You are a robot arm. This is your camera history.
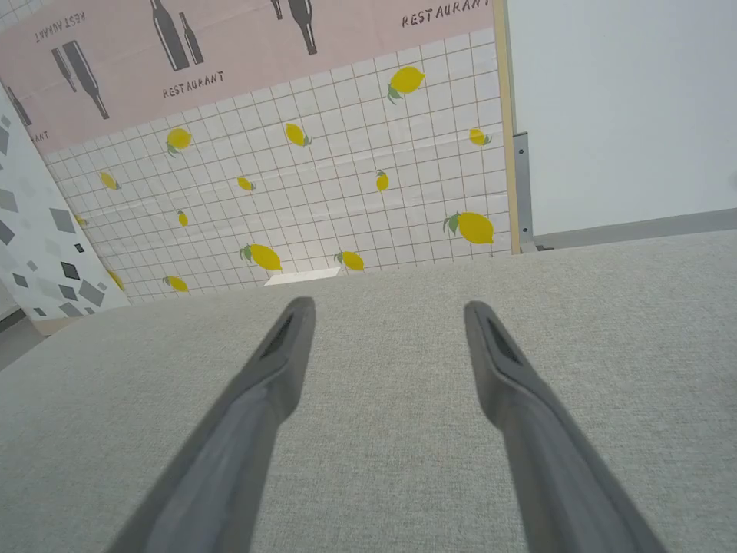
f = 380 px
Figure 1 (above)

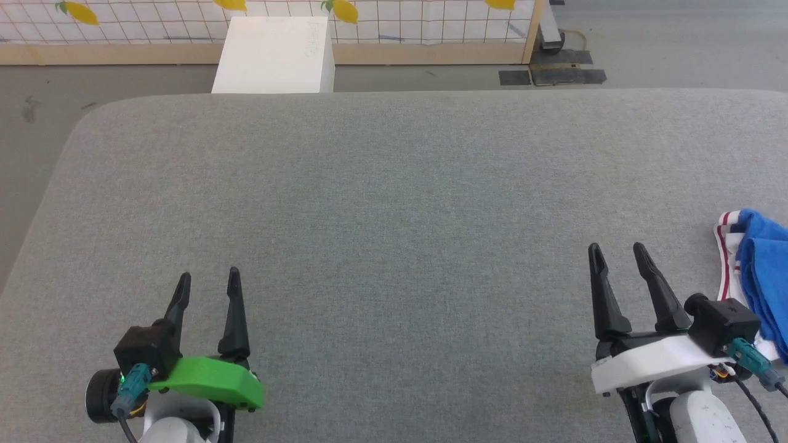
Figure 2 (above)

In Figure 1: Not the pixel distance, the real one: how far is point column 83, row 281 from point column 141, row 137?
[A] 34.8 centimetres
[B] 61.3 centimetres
B
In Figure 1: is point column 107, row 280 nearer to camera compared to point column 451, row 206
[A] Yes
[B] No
B
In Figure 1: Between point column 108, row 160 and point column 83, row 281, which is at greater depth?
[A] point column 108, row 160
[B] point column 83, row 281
B
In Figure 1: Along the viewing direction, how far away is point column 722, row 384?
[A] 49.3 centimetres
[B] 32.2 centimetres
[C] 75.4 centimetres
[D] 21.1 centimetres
D
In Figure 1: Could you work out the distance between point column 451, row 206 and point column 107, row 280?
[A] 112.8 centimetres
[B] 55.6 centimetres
A
